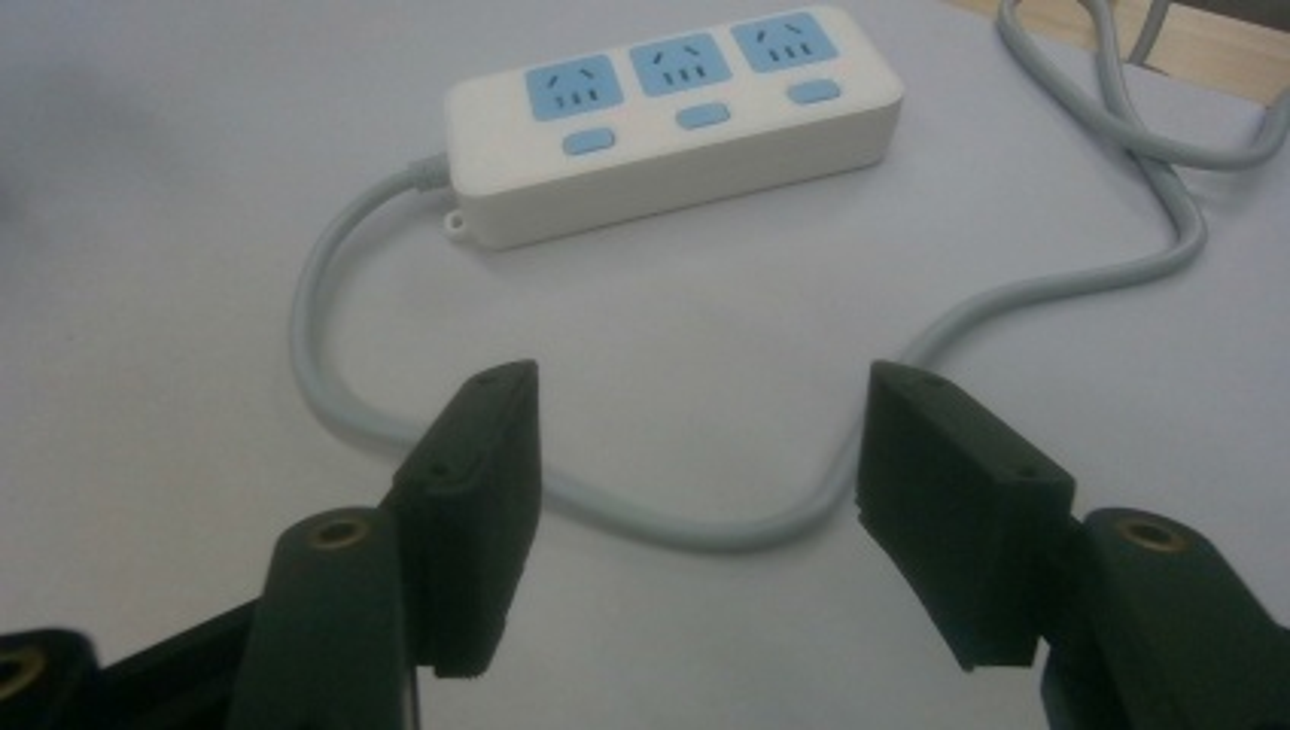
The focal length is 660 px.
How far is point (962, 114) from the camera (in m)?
0.271
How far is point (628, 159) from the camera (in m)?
0.229
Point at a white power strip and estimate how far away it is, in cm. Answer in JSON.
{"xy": [637, 129], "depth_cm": 23.6}
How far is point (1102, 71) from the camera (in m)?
0.274
